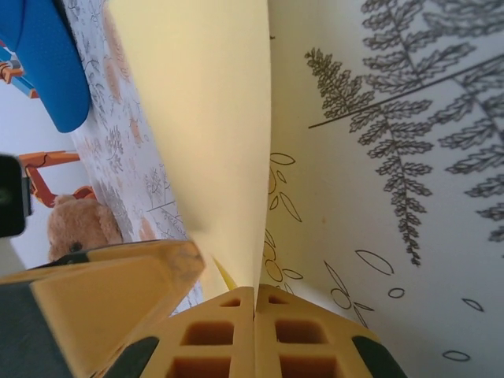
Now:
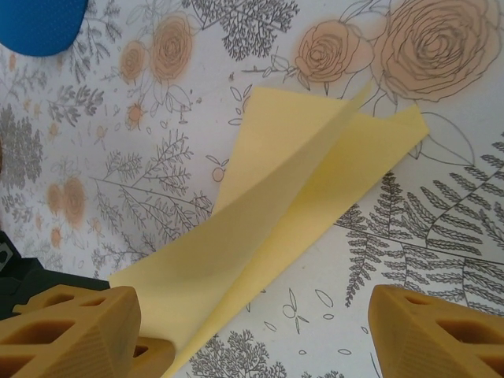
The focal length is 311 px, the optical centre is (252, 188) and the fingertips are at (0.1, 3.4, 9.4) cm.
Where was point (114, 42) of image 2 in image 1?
[99, 72]
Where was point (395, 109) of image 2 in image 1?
out of view
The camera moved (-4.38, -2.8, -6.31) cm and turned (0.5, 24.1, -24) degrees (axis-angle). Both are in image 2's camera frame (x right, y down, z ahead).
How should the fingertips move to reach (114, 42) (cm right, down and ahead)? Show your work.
In image 1: (99, 72)
Lens distortion: small
Without the rotation = (99, 72) rotated by (-0.5, -24.1, 24) degrees = (-20, -65)
Disparity in x = -20 − 114 = -134 px
Pixels from centre = -20 − 252 = -272 px
Depth = (focal length × move right − pixels from centre × move ahead) / disparity = (311 × (-4.38) − (-272) × (-6.31)) / (-134) = (-1362.18 − 1716.32) / (-134) = -3078.5 / (-134) = 23.0 cm
Right of the camera = (x − centre x) × depth / focal length = (114 − 252) × 23.0 / 311 = -10.2 cm
Down from the camera = (y − centre y) × depth / focal length = (42 − 188) × 23.0 / 311 = -10.8 cm
Offset = (right, down, depth) − fingertips = (-10.2, -10.8, 23.0) − (0.1, 3.4, 9.4) = (-10.3, -14.2, 13.6) cm
Between the fingers? no
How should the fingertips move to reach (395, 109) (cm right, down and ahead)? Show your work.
In image 1: out of view, so can't triangulate
Depth by eye ≈ 11.8 cm
Right of the camera = (x − centre x) × depth / focal length = (395 − 252) × 11.8 / 311 = 5.4 cm
Down from the camera = (y − centre y) × depth / focal length = (109 − 188) × 11.8 / 311 = -3.0 cm
Offset = (right, down, depth) − fingertips = (5.4, -3.0, 11.8) − (0.1, 3.4, 9.4) = (5.3, -6.4, 2.4) cm
Between the fingers? no
